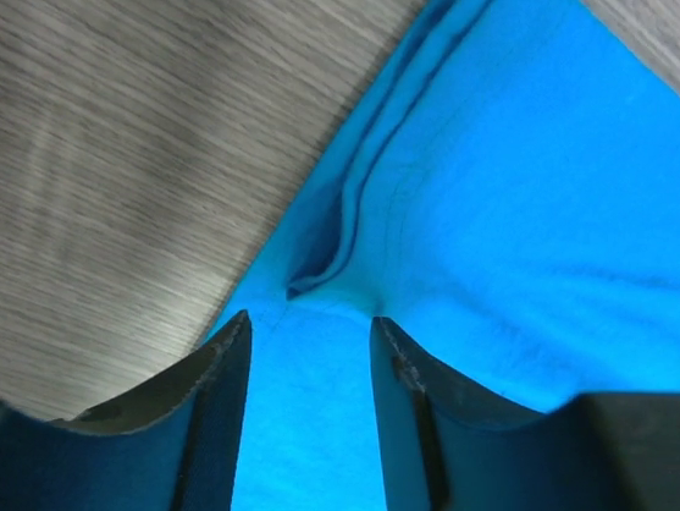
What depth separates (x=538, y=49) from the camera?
5.79 inches

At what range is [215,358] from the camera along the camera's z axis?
0.10 m

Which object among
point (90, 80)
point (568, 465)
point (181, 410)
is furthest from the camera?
point (90, 80)

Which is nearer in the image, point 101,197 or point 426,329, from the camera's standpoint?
point 101,197

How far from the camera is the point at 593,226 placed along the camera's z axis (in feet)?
0.58

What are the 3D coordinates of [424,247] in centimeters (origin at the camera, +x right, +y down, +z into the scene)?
(3.0, -0.3, 17.0)

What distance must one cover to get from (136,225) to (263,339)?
6.0cm

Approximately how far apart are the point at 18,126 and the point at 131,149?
0.03 m

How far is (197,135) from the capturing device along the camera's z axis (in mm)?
144

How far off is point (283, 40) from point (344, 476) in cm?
17.9

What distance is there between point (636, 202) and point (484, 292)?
0.06 metres

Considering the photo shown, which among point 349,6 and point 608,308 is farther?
point 608,308

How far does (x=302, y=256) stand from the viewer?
6.46 inches

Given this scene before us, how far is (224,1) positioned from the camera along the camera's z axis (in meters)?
0.13

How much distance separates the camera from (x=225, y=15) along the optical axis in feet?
0.43

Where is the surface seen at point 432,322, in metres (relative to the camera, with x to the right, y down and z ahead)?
(0.035, 0.026, 0.185)

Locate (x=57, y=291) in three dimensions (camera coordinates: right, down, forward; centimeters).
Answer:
(-9.5, 1.2, 15.7)

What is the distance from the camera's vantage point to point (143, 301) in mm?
164

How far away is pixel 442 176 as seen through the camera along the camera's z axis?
0.16 m

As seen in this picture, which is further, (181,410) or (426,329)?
(426,329)

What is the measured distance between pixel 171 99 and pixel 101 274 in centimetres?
6.3

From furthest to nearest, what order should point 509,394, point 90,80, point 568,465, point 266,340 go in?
point 509,394
point 266,340
point 90,80
point 568,465
